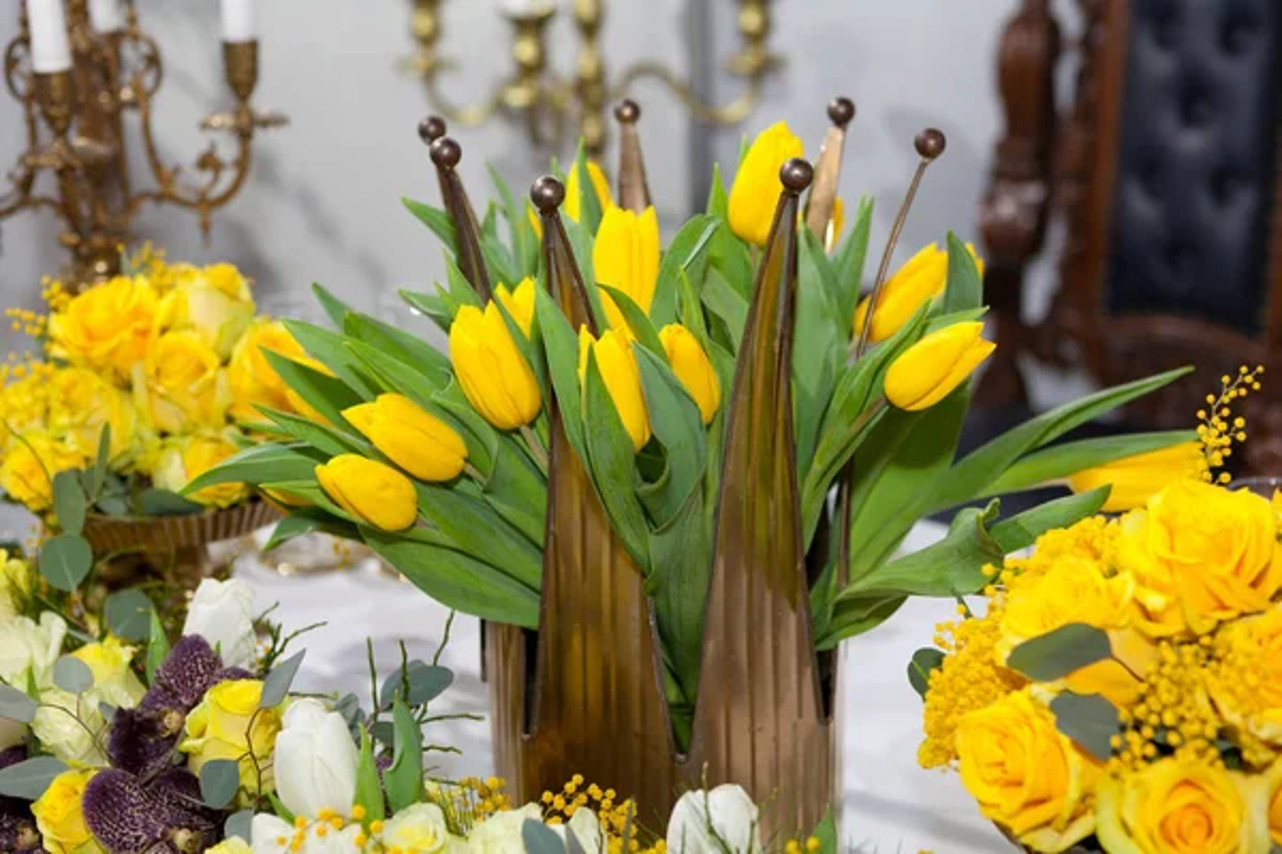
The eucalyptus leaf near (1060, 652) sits 1.1 m from the camera.
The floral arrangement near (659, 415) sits 1.2 m from the camera.
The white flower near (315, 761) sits 1.2 m from the camera.
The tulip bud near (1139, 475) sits 1.4 m from the camera.
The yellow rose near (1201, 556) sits 1.1 m from the camera.
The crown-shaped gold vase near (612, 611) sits 1.3 m from the camera.
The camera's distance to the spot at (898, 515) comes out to 1.4 m.
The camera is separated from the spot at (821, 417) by 1.3 m.
